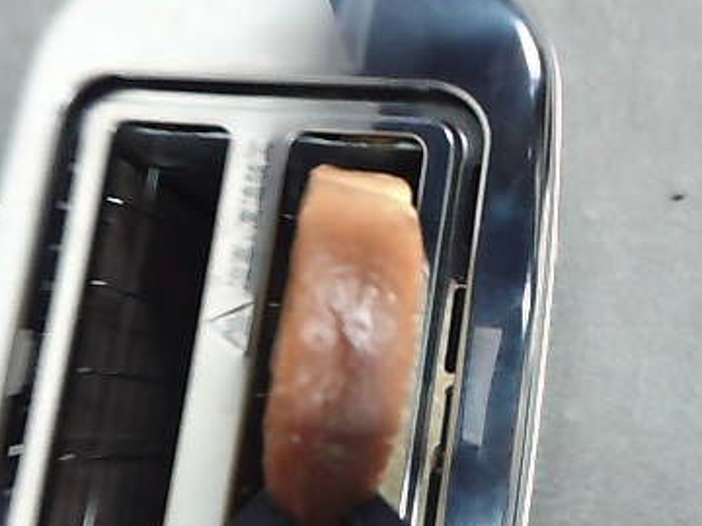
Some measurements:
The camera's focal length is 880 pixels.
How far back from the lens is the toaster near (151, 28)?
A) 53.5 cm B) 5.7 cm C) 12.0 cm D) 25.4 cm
D

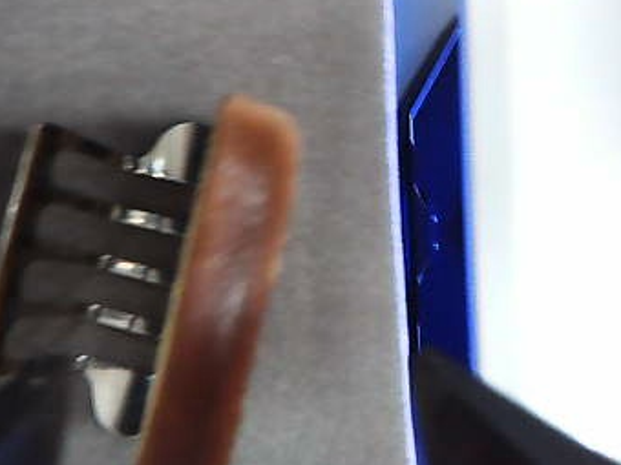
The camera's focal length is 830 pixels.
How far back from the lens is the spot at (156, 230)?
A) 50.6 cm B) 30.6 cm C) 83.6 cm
B

